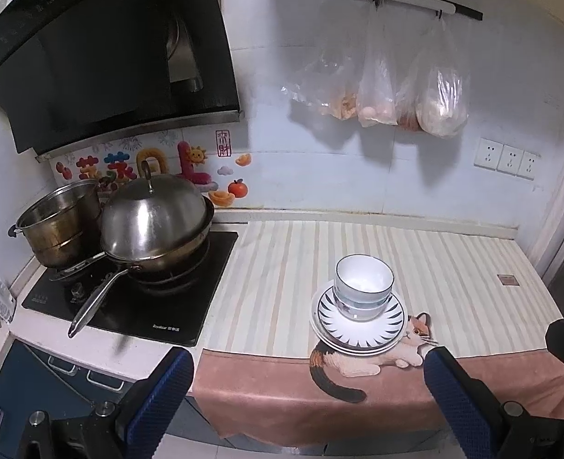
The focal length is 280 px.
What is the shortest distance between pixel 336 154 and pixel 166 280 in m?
0.542

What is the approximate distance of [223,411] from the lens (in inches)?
18.35

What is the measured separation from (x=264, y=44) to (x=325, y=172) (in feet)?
1.306

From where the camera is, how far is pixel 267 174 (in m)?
0.815

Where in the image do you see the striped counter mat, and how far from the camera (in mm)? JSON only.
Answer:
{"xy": [444, 267], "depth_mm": 691}

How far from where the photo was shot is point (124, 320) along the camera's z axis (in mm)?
581

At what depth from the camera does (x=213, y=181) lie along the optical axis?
2.774 feet

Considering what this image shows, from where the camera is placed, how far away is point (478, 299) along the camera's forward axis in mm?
587

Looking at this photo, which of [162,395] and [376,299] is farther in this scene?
[376,299]

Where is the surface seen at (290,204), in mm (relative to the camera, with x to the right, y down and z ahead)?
(25, -75, 864)

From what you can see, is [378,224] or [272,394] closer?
[272,394]

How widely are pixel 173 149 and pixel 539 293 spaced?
1190 millimetres

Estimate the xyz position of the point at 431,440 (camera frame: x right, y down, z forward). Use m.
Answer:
(0.539, 0.755, 0.715)

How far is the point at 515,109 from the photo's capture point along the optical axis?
560 mm

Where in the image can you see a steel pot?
(59, 225)

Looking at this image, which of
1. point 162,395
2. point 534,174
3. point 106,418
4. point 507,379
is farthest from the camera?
point 534,174

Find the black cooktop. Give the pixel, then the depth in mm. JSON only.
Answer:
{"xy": [130, 308], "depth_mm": 610}

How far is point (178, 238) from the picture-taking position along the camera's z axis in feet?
1.923

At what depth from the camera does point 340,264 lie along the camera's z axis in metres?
0.533

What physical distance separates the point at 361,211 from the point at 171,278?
0.575 m

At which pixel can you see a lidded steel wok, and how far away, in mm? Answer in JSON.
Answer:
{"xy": [153, 230], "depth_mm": 562}

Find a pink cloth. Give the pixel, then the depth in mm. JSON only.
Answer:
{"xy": [388, 396], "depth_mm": 418}
